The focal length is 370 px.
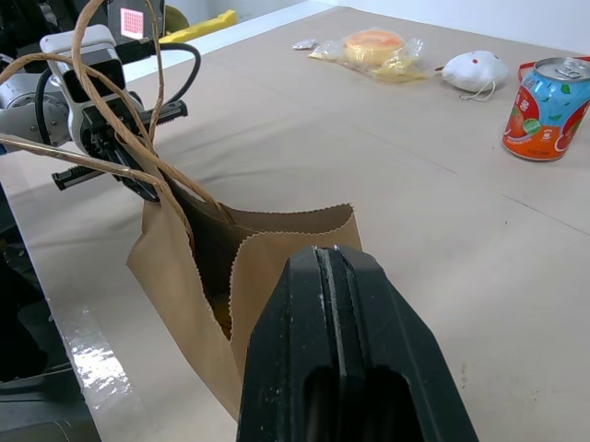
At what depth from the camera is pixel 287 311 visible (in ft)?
0.220

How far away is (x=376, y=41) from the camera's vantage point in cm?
57.1

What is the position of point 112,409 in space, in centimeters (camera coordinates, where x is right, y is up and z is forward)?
(-12.1, -12.9, 24.5)

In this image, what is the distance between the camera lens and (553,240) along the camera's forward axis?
30.0cm

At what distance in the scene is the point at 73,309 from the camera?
30.7 cm

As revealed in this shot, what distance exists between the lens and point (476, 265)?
29.3cm

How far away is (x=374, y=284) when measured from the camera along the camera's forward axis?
71mm

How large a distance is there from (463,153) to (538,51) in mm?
323

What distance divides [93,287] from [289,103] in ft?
1.165

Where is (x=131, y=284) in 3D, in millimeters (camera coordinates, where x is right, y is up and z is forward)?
(-140, -56, 322)

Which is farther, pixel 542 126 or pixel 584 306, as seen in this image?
pixel 542 126

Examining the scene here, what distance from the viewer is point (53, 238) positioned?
1.226 feet

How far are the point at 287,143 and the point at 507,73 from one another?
32.7 cm

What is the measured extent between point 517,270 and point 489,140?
19.4 centimetres

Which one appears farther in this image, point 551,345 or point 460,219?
point 460,219

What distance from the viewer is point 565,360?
0.230 metres

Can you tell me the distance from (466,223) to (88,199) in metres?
0.401

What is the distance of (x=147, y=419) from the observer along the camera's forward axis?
23.8 cm

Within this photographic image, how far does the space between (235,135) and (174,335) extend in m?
0.285

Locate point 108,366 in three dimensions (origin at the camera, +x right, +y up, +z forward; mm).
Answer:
(-135, -108, 268)

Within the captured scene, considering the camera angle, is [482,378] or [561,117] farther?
[561,117]
